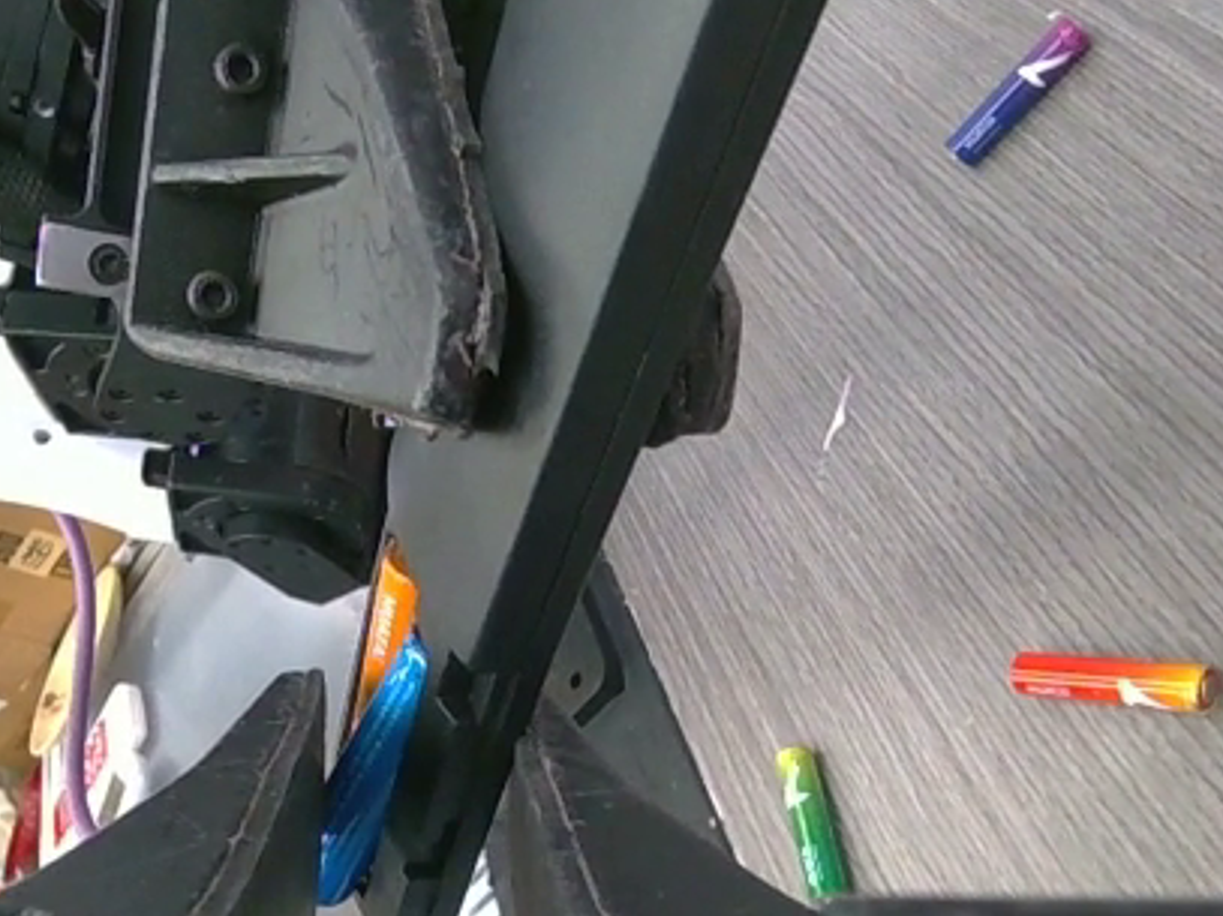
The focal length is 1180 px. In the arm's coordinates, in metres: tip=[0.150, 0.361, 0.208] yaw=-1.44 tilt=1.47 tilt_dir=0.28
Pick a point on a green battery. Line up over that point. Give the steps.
Green battery: pixel (809, 815)
Going straight down, the gripper lands at: (1166, 914)
Offset right in the picture ≈ -0.080 m
Offset up in the picture ≈ 0.040 m
Picture right, in the arm's axes = (cos(yaw), sin(yaw)) = (cos(-1.44), sin(-1.44)) = (0.130, -0.991)
Picture up, in the arm's axes = (-sin(yaw), cos(yaw)) = (0.991, 0.130)
Move = offset right * picture right + offset up * picture up = -0.080 * (0.130, -0.991) + 0.040 * (0.991, 0.130) = (0.029, 0.084) m
Target = tip + move = (0.150, 0.361) + (0.029, 0.084) = (0.179, 0.445) m
Distance to move = sqrt(0.029^2 + 0.084^2) = 0.089 m
Lined up to begin with (within 0.02 m)? 0.089 >= 0.02, so no
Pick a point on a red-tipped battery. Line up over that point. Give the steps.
Red-tipped battery: pixel (1044, 674)
Going straight down, the gripper lands at: (1166, 914)
Offset right in the picture ≈ -0.007 m
Offset up in the picture ≈ 0.055 m
Picture right, in the arm's axes = (cos(yaw), sin(yaw)) = (cos(-1.44), sin(-1.44)) = (0.130, -0.991)
Picture up, in the arm's axes = (-sin(yaw), cos(yaw)) = (0.991, 0.130)
Move = offset right * picture right + offset up * picture up = -0.007 * (0.130, -0.991) + 0.055 * (0.991, 0.130) = (0.054, 0.014) m
Target = tip + move = (0.150, 0.361) + (0.054, 0.014) = (0.204, 0.375) m
Distance to move = sqrt(0.054^2 + 0.014^2) = 0.056 m
Lined up to begin with (within 0.02 m)? 0.056 >= 0.02, so no
